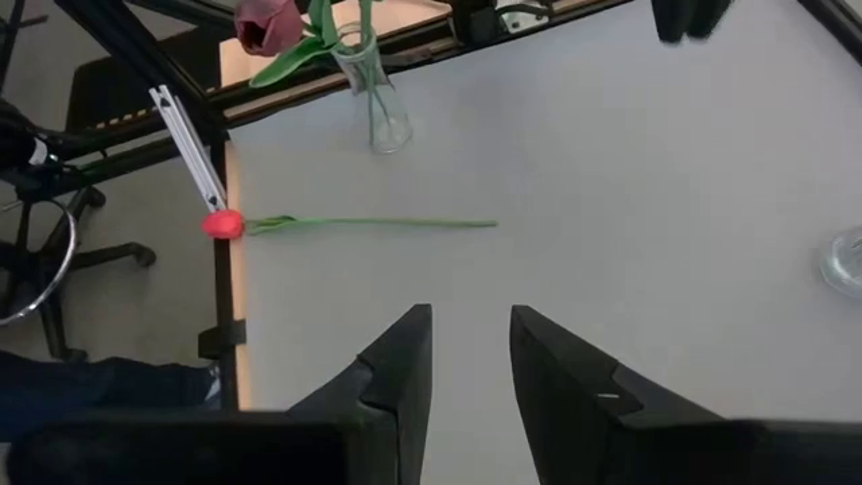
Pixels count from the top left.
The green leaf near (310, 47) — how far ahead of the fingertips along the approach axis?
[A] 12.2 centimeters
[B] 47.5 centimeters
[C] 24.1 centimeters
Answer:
C
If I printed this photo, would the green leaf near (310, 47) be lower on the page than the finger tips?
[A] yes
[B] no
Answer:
B
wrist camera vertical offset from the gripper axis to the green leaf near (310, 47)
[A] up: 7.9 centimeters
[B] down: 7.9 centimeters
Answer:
A
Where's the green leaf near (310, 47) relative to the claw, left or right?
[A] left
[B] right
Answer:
A
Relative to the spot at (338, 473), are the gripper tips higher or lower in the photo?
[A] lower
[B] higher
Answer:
B
